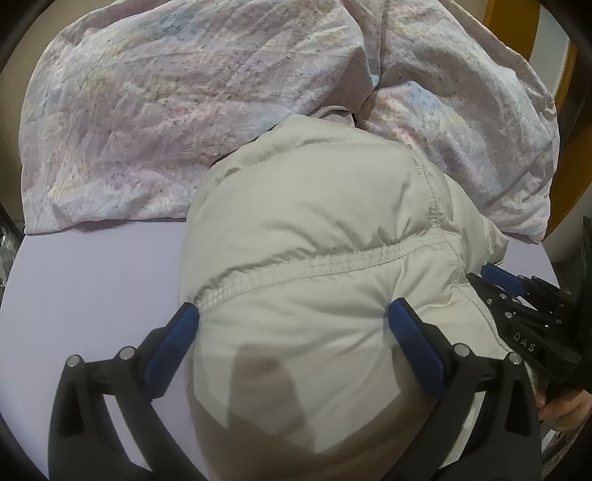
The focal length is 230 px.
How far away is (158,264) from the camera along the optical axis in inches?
8.07

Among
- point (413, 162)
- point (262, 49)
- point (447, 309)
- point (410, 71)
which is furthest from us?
point (410, 71)

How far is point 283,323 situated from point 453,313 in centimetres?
9.6

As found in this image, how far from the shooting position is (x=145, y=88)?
150mm

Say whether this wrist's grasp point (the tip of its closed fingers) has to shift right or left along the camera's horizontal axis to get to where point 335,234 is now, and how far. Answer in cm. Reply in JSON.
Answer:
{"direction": "right", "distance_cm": 2.0}

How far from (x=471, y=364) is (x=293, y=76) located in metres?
0.255

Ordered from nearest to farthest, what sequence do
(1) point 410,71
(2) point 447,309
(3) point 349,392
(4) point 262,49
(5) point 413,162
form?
1. (3) point 349,392
2. (2) point 447,309
3. (5) point 413,162
4. (4) point 262,49
5. (1) point 410,71

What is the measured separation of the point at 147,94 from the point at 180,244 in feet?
0.545

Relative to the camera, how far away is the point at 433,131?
0.214m

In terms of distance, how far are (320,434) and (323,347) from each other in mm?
43

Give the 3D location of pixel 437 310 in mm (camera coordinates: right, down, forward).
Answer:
(80, 39, 105)

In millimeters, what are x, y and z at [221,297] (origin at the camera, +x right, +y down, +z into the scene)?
(-35, 27, 101)

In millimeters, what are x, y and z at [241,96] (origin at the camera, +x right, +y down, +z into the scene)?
(-52, -141, 185)

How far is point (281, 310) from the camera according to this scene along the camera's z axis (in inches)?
3.65

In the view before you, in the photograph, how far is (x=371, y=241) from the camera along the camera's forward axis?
0.370 ft

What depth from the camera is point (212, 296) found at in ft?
0.341

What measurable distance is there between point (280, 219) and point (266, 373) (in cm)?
6.9

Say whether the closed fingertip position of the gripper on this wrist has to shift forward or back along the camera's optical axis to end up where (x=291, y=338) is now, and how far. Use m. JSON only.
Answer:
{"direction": "back", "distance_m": 0.041}

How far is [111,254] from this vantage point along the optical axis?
20.0 centimetres

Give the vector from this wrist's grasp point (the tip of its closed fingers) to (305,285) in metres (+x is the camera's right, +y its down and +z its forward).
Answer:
(0.005, -0.015, -0.033)

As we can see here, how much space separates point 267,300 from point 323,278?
2.7 centimetres

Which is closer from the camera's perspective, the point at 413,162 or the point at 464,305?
the point at 464,305

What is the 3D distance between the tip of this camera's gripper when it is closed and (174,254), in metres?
0.154

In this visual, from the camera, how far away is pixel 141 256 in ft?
0.678

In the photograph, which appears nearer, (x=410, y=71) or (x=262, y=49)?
(x=262, y=49)

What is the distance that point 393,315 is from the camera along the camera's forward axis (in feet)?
0.334

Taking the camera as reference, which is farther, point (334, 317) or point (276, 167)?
point (276, 167)
